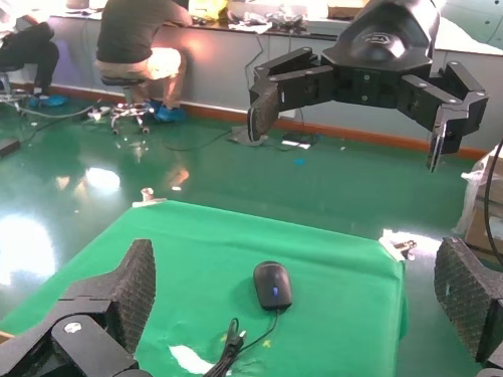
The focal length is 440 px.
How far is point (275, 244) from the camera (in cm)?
86.5
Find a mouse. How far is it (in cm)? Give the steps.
Location: (272, 283)
Edge pixels: (256, 289), (291, 282)
Span in the image = √((291 − 256)² + (289 − 282)²) = 36 px
True span ≈ 5.9 cm
Depth = focal length × true span / span in the image = 440 × 5.9 / 36 = 72.1 cm
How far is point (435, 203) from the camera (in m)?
2.511
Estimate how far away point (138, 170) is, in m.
2.780
